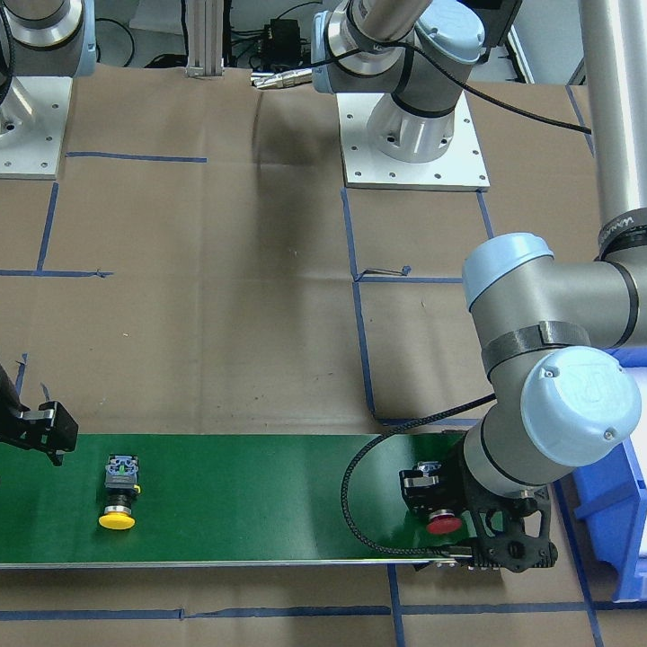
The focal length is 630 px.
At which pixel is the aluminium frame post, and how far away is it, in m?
(205, 19), 1.088 m
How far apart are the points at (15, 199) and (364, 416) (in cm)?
65.9
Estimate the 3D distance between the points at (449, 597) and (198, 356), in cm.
45.2
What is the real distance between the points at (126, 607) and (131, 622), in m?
0.018
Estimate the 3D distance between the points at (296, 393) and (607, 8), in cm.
55.8
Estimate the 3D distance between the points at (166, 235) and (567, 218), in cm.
67.6
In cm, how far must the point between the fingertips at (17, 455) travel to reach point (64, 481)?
8.6
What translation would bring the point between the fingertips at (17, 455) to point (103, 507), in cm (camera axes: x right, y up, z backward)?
8.2, -6.9, -4.6
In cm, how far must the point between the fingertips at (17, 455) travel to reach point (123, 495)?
12.5
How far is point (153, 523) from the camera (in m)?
0.719
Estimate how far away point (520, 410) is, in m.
0.462
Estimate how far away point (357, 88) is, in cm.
96.8
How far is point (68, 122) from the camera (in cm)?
111.6
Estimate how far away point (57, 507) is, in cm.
72.3
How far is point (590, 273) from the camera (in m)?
0.508
